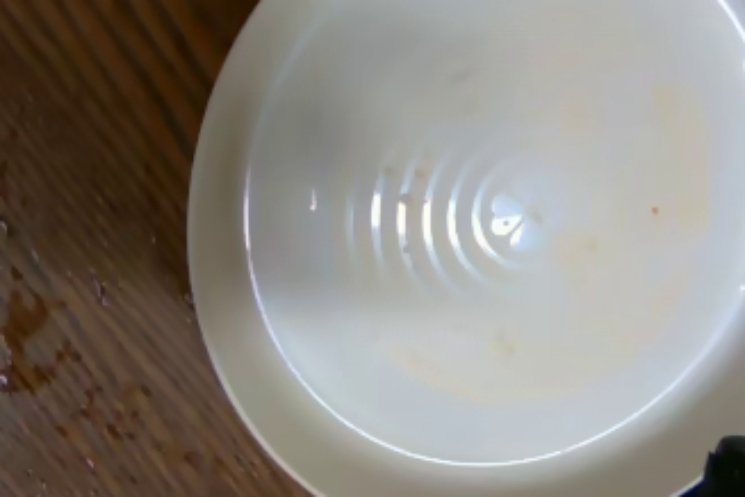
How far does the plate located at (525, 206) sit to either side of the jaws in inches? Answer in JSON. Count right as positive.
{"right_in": 2.1}
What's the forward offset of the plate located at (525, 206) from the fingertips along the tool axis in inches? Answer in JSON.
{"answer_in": 4.9}
